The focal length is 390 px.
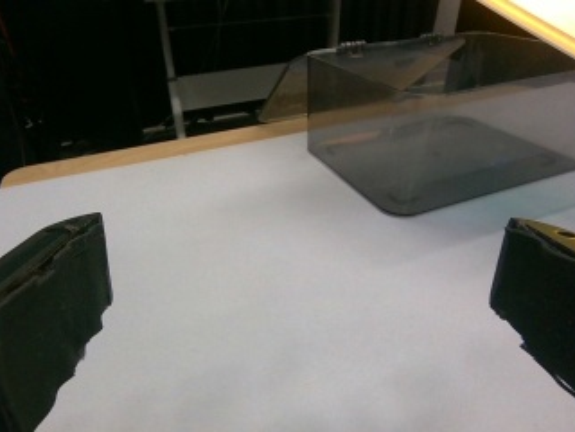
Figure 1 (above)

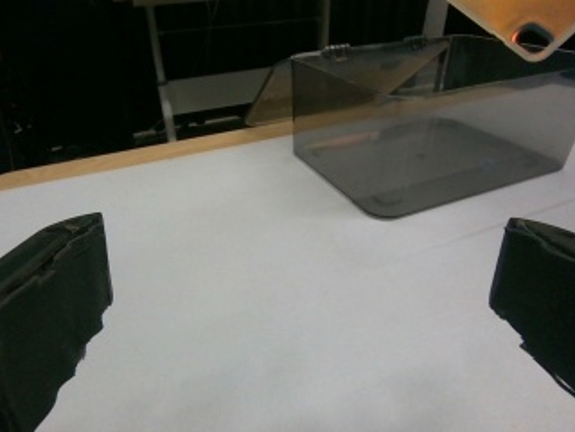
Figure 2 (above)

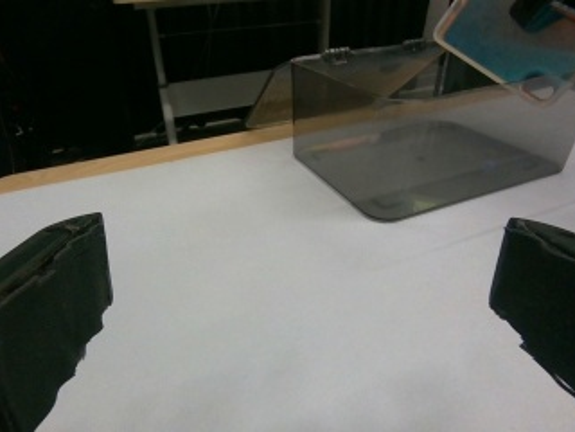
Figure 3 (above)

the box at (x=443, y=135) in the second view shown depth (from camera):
11.5 in
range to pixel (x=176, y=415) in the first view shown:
7.1 in
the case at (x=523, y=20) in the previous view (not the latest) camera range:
13.1 in
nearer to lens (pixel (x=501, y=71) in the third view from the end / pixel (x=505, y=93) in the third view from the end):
pixel (x=505, y=93) in the third view from the end
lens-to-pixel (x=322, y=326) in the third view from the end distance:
8.9 in
